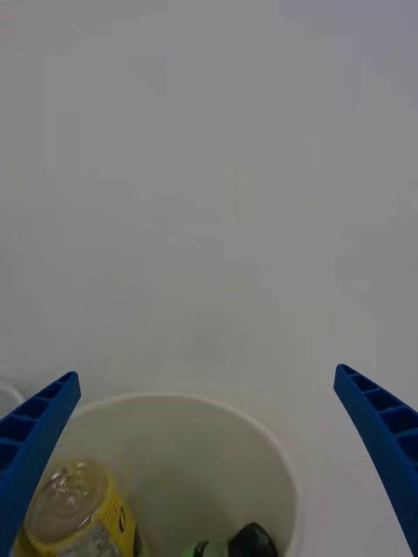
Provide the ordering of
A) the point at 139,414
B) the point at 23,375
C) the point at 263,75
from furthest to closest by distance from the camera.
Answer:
the point at 23,375
the point at 263,75
the point at 139,414

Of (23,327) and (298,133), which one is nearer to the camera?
(298,133)

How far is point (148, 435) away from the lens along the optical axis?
304mm

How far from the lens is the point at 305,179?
1.160 ft

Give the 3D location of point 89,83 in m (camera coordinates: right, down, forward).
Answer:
(-0.125, -0.207, 0.357)

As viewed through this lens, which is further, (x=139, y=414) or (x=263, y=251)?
(x=263, y=251)

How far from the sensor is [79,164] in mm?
363

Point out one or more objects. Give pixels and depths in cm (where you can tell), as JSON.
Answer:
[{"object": "yellow-wrapped bottle", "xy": [78, 513], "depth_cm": 21.8}, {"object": "dark cap", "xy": [239, 544]}]

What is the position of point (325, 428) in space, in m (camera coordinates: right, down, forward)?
(0.120, 0.153, 0.346)

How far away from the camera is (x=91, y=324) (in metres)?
0.371

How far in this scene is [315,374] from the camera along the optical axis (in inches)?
13.79

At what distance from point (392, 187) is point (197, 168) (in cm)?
20.1

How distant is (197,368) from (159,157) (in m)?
0.226

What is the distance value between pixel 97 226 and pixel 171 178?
95mm

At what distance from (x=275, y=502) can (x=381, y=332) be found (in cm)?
20.3

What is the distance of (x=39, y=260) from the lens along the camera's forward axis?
374mm

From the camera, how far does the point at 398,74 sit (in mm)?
333

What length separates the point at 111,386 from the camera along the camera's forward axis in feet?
1.207
